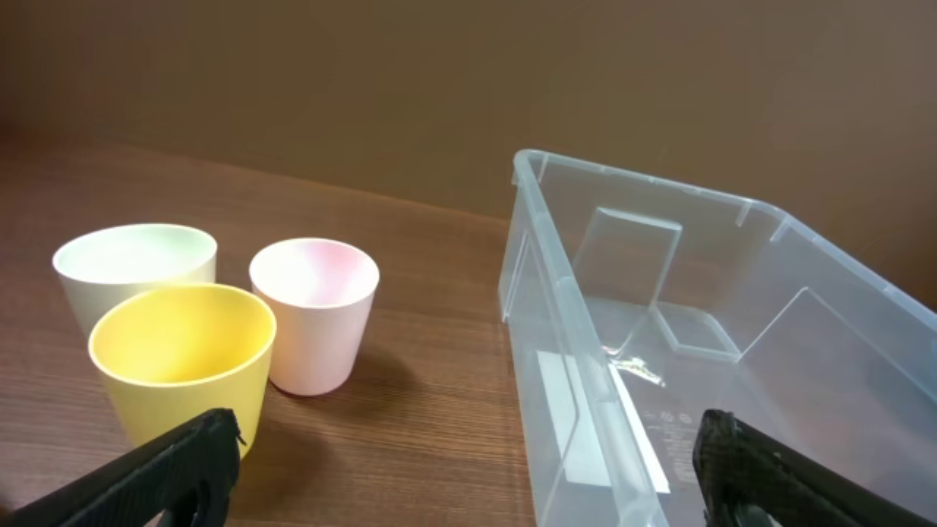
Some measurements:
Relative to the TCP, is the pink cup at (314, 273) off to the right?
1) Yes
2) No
2
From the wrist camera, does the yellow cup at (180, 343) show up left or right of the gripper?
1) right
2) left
2
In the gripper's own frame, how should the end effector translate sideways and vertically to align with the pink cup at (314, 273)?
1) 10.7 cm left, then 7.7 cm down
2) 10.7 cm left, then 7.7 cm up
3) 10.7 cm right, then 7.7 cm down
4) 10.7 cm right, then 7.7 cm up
1
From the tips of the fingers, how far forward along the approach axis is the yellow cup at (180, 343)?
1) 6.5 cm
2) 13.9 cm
2
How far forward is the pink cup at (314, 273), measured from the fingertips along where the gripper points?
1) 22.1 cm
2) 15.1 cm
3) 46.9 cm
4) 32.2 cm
1
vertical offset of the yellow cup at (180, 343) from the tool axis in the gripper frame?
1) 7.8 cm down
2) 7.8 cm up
1
